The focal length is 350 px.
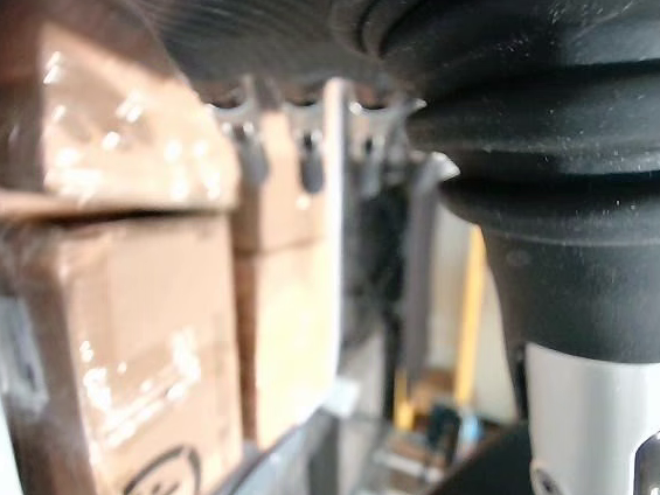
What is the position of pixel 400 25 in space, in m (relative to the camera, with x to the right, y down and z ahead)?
(0.013, -0.041, 0.068)

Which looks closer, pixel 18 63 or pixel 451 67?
pixel 451 67

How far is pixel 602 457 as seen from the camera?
80 millimetres

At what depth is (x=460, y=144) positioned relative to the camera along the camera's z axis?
70 millimetres

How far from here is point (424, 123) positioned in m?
0.076

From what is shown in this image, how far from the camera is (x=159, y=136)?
23.3 cm

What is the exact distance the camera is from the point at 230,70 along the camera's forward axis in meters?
0.097

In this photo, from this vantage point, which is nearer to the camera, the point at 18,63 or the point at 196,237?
the point at 18,63

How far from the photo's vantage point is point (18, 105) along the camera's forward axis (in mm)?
169

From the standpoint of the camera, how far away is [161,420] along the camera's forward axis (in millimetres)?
261

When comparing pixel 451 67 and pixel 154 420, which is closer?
pixel 451 67

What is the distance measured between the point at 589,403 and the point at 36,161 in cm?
23.5

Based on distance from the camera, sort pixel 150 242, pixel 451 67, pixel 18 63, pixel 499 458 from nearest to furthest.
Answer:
1. pixel 451 67
2. pixel 499 458
3. pixel 18 63
4. pixel 150 242

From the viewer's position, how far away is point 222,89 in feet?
0.345

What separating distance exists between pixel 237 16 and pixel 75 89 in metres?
0.160

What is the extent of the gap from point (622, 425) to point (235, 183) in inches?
11.27

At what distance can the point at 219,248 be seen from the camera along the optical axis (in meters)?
0.298

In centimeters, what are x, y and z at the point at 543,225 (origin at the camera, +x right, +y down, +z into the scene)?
(3.9, -0.4, 6.6)

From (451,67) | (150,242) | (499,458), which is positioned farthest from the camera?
(150,242)

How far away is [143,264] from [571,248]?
24.1 centimetres

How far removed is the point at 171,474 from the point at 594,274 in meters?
0.325

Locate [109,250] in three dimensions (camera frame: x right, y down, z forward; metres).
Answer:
(-0.135, 0.002, 0.213)
